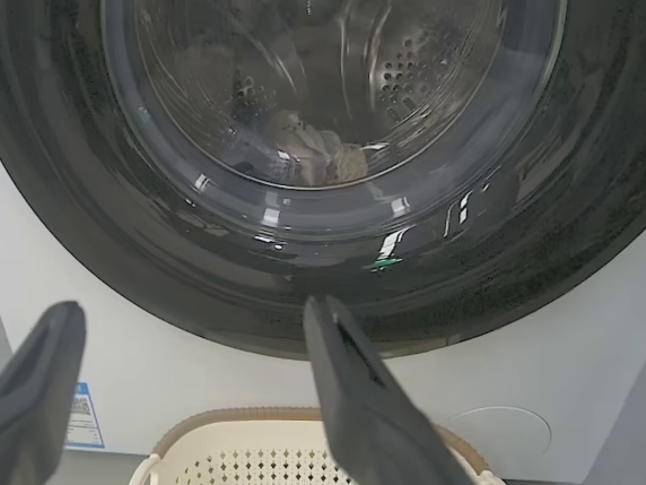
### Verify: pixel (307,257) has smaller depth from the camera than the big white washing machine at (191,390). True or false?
True.

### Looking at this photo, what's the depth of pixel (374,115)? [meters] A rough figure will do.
Depth: 0.40 m.

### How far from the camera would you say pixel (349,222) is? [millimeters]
428 mm.

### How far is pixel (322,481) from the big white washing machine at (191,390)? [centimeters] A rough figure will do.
Roughly 15 cm.

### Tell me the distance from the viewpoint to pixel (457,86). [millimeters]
381 mm or so.

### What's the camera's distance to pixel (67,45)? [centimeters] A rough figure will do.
I'd say 33 cm.

